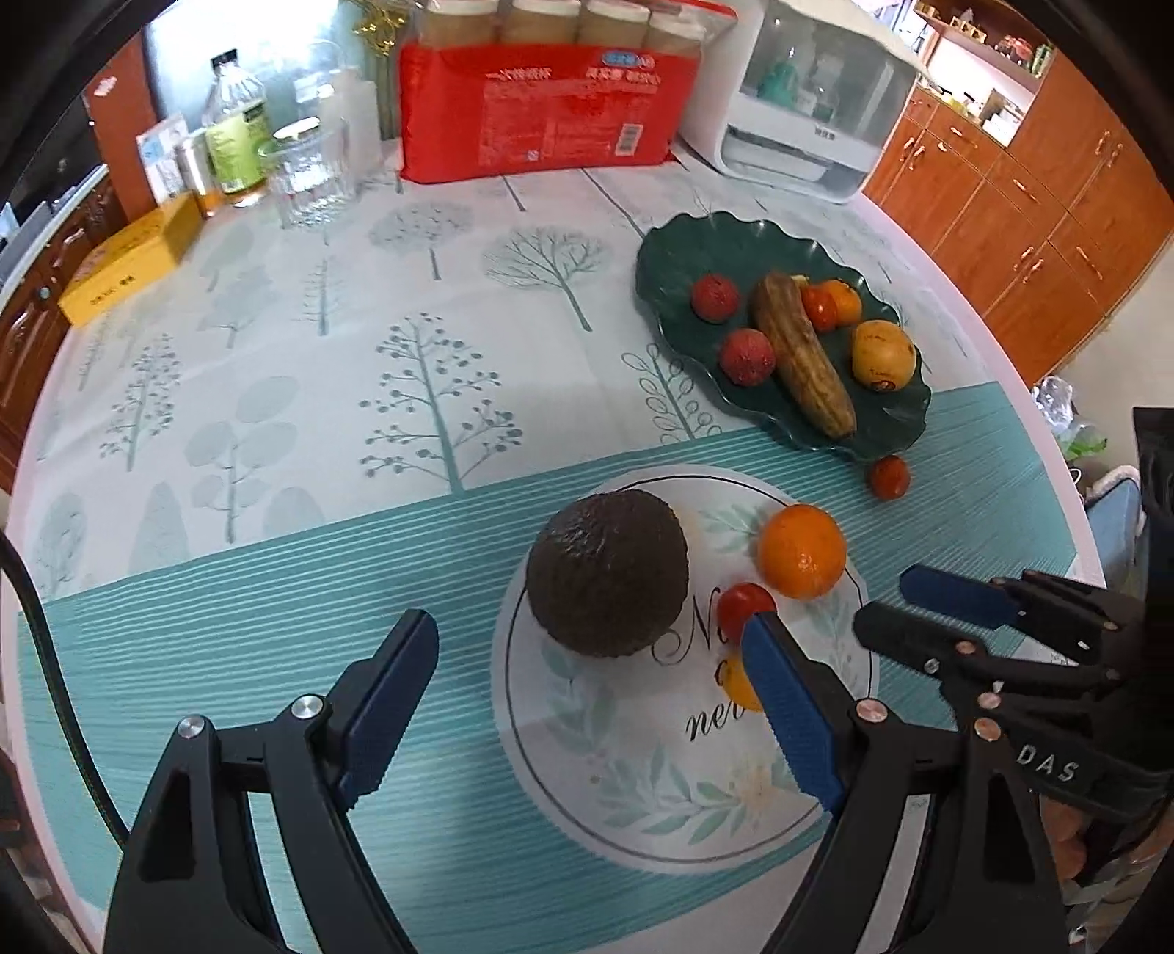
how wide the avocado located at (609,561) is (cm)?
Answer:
6 centimeters
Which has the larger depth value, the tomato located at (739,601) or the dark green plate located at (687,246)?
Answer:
the dark green plate
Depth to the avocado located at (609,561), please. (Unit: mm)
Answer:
146 millimeters
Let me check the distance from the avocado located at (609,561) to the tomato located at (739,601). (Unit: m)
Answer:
0.08 meters
